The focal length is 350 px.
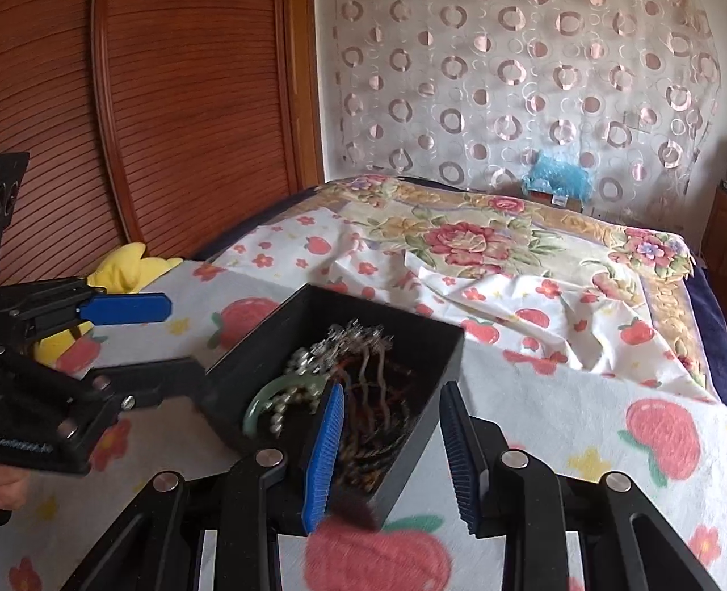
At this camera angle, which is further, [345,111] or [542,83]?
[345,111]

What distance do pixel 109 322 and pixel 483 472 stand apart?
20.9 centimetres

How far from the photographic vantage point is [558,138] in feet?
5.11

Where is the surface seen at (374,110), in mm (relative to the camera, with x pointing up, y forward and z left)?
(1149, 1967, -52)

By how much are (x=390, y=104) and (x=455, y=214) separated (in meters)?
1.14

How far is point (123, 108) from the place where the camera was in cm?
64.3

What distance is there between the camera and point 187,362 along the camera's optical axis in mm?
138

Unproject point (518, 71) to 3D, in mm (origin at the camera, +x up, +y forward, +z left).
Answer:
(1208, 1449, -794)

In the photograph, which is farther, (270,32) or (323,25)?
(323,25)

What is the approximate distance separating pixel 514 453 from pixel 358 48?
2.30 m

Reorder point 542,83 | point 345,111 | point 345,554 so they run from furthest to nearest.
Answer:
point 345,111
point 542,83
point 345,554

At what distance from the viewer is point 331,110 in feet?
6.86

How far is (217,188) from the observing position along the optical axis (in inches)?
40.50

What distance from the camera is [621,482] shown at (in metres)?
0.06

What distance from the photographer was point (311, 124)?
2.12 metres

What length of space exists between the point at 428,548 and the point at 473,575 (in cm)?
3.0

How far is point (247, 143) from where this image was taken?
3.568 ft

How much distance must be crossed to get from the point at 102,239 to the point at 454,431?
99.6 cm

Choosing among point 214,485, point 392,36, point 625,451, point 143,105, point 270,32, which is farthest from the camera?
point 392,36

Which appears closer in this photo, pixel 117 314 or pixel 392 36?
pixel 117 314

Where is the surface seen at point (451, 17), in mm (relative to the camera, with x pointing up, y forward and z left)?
(1535, 1429, -442)

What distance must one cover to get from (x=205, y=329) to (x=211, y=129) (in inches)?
34.69

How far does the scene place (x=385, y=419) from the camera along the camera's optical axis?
21.3 centimetres
